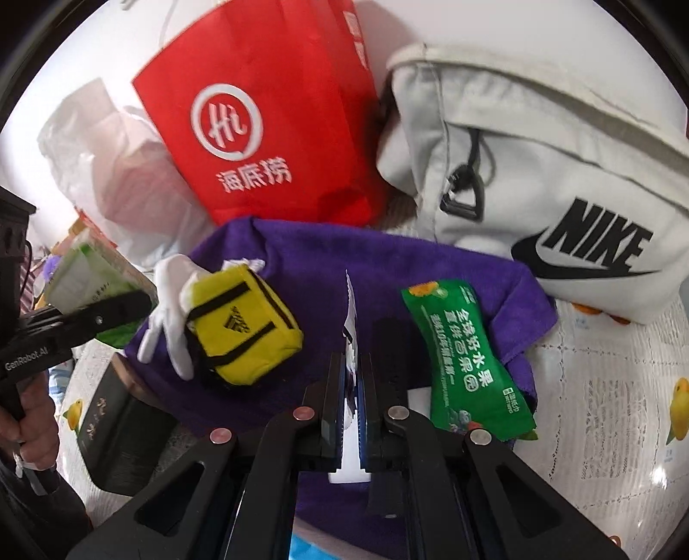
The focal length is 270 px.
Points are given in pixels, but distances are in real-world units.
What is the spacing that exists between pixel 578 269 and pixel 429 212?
0.126m

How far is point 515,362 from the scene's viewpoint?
13.1 cm

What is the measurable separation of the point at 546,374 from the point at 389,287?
0.480 ft

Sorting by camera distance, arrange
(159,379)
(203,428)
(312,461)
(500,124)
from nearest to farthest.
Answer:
(312,461)
(500,124)
(203,428)
(159,379)

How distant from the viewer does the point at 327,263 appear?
9.96 inches

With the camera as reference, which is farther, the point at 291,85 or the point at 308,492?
the point at 291,85

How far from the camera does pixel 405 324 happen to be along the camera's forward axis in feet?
0.615

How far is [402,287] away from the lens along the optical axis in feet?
0.705

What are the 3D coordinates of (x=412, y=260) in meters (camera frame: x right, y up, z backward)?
(0.050, 0.026, -0.210)

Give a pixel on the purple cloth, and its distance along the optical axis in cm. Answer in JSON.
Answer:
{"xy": [387, 267], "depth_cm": 22.4}

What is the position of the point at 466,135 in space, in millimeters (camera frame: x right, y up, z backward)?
(77, 105, -142)

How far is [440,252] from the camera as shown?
0.197 metres

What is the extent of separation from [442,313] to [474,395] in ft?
0.195

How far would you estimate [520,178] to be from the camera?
0.428ft

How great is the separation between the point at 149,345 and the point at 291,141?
224mm

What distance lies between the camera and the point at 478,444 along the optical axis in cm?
6.2

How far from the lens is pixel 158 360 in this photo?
21.0cm

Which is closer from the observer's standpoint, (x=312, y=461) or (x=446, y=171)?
(x=312, y=461)
